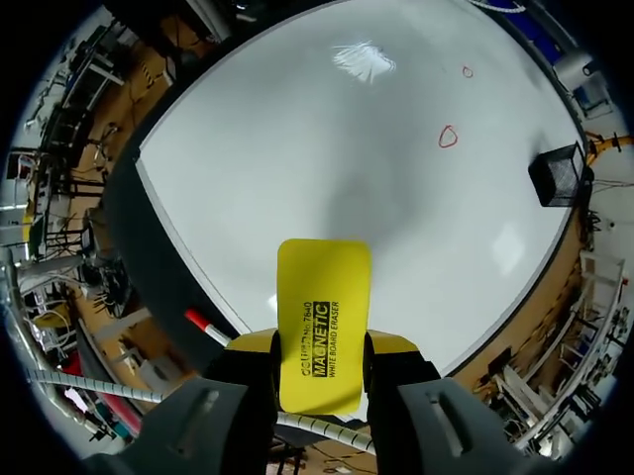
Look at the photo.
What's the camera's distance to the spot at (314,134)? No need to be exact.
21 cm
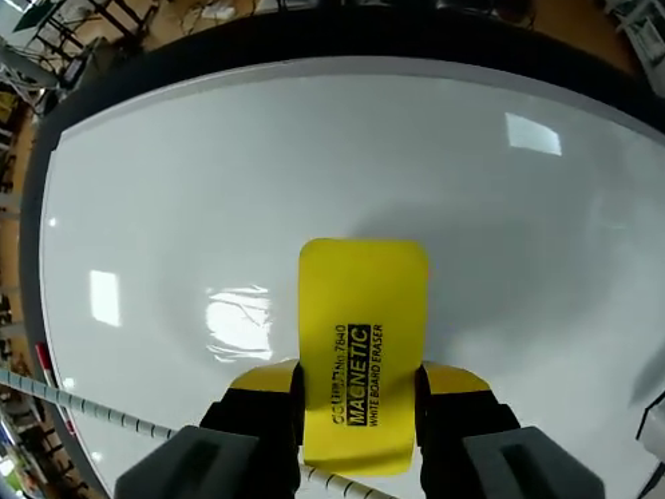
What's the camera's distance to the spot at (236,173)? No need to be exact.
16 cm
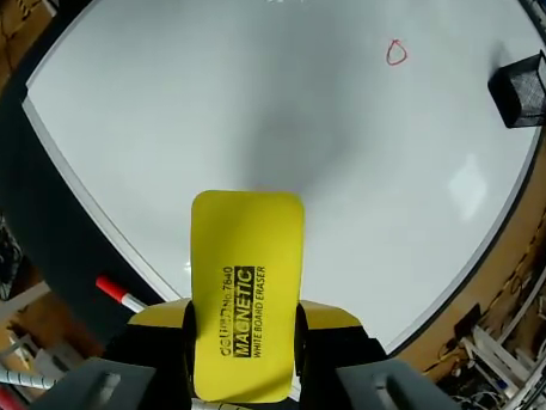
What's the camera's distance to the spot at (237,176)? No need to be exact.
22 cm
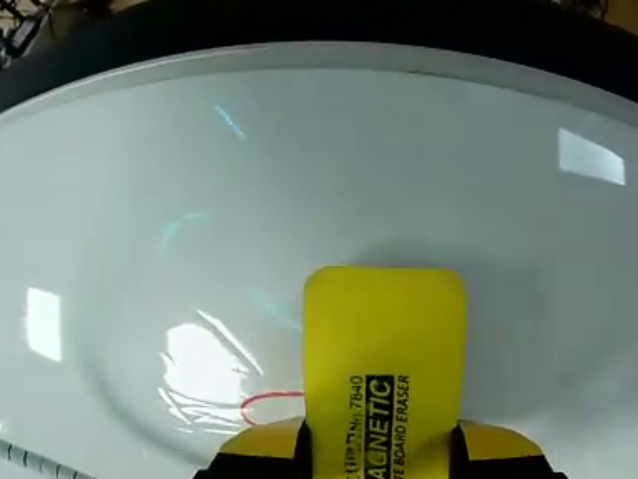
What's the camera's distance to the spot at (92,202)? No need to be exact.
16 cm
